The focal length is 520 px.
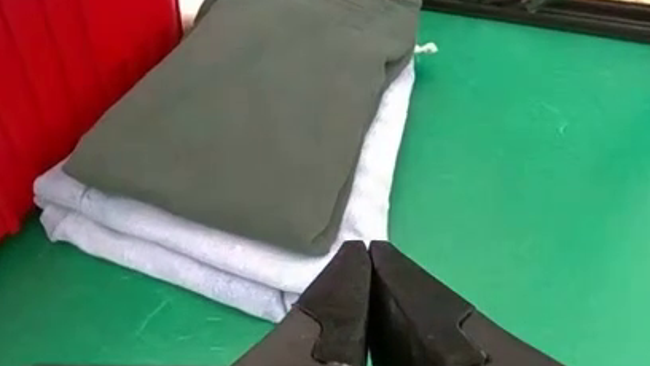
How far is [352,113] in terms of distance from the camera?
39.0cm

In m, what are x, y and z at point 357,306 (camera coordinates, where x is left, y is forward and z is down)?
(-0.005, 0.075, 0.018)

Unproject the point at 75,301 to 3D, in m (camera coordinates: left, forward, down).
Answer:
(0.172, 0.349, 0.082)

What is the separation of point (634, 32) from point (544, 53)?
0.403 ft

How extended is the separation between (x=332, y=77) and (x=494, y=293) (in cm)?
20.1

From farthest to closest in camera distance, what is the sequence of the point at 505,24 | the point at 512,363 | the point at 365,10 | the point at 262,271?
the point at 505,24, the point at 365,10, the point at 262,271, the point at 512,363

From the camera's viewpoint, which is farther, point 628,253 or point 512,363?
point 628,253

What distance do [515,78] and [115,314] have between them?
45.6cm

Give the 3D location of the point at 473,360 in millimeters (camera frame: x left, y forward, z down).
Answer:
(-17, 60, 20)

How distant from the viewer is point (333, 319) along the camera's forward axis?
70 millimetres

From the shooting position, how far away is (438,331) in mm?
67

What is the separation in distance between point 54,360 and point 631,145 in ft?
1.671

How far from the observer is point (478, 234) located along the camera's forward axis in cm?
40.8

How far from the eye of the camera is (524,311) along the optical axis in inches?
14.20

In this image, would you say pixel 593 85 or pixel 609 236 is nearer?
pixel 609 236

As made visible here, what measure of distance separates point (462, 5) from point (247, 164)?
17.48 inches

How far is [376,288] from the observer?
0.085 m

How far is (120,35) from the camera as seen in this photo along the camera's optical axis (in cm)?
42.3

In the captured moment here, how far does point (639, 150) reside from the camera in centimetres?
48.4

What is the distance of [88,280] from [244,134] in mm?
154

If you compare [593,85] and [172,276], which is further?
[593,85]

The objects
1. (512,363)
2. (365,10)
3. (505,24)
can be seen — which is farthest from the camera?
(505,24)

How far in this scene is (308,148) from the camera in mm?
354
